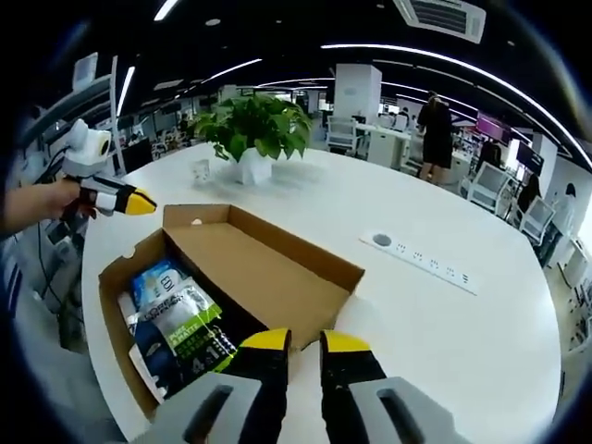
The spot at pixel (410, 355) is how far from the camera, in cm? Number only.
20
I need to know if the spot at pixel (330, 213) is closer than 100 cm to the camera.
yep
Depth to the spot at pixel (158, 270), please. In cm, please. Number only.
27
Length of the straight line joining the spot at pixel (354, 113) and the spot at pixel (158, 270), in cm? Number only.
553
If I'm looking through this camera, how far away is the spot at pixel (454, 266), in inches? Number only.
13
